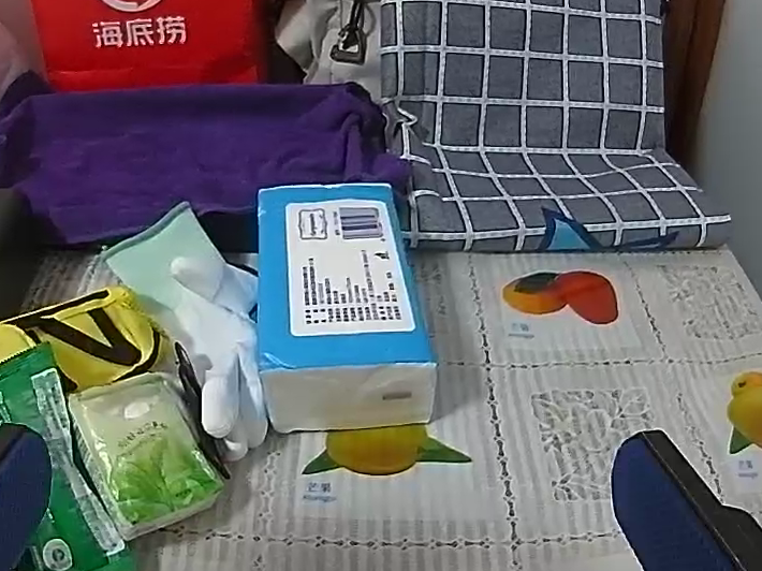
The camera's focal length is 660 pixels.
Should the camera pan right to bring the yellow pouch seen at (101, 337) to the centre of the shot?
No
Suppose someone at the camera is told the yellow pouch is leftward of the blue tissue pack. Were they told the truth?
Yes
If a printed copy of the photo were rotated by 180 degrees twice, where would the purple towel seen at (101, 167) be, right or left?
Left
